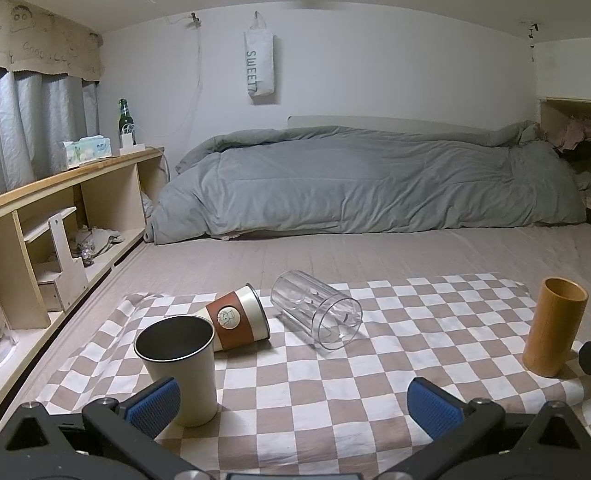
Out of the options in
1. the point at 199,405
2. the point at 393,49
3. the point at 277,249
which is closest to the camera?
the point at 199,405

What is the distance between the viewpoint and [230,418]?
1.114 feet

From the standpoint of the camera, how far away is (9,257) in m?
0.501

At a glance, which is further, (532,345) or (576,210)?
(576,210)

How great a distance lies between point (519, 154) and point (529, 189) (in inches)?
12.18

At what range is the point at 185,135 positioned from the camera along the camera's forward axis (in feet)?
4.811

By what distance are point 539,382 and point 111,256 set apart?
1074mm

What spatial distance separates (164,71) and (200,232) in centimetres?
83.3

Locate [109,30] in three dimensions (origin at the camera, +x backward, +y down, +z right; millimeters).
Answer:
(-1256, -1060, -868)

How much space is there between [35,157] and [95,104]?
0.538 meters

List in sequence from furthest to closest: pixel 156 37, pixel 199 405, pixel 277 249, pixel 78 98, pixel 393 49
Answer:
pixel 393 49, pixel 156 37, pixel 78 98, pixel 277 249, pixel 199 405

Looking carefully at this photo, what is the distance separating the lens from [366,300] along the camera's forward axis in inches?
22.93

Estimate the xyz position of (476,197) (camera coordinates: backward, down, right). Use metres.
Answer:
(-1.242, -0.194, 0.719)

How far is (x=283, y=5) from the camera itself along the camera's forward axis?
1315mm

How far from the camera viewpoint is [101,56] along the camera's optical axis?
1301 millimetres

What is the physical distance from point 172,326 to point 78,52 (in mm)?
1431

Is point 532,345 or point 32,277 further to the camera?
point 32,277

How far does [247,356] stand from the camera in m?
0.448

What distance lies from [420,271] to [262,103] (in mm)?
1023

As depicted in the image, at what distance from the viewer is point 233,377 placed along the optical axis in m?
0.405

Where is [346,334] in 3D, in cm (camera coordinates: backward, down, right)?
(-48.6, 13.7, 7.5)

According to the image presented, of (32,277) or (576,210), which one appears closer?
(32,277)

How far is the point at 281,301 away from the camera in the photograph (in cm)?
50.9
